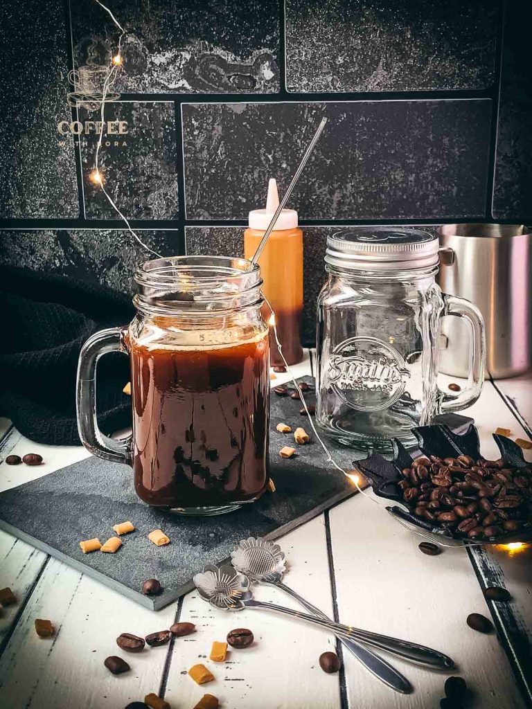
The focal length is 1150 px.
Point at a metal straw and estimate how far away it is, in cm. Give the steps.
Pixel: (288, 190)
Edge pixels: (253, 263), (325, 118)
Apparent span = sqrt((325 - 253)^2 + (263 - 118)^2) = 162 px
True span ≈ 9.3 cm
Depth = focal length * true span / apparent span = 1150 * 9.3 / 162 = 66.0 cm
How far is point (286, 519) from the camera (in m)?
0.638
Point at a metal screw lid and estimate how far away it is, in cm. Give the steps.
Pixel: (382, 248)
Edge pixels: (327, 248), (437, 248)
Apparent span = 437 - 327 = 110 px
True span ≈ 6.6 cm
Depth = focal length * true span / apparent span = 1150 * 6.6 / 110 = 69.0 cm
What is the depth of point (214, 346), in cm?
61.5
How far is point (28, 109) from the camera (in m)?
0.906
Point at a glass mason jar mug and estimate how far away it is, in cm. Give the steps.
Pixel: (190, 386)
Edge pixels: (188, 513), (192, 256)
Apparent span = sqrt((192 - 188)^2 + (513 - 256)^2) = 257 px
True span ≈ 14.0 cm
Depth = focal length * true span / apparent span = 1150 * 14.0 / 257 = 62.6 cm
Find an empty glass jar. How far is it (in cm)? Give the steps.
Pixel: (386, 337)
Edge pixels: (384, 450), (386, 227)
Apparent span = sqrt((386 - 384)^2 + (450 - 227)^2) = 223 px
True span ≈ 14.0 cm
Depth = focal length * true span / apparent span = 1150 * 14.0 / 223 = 72.2 cm
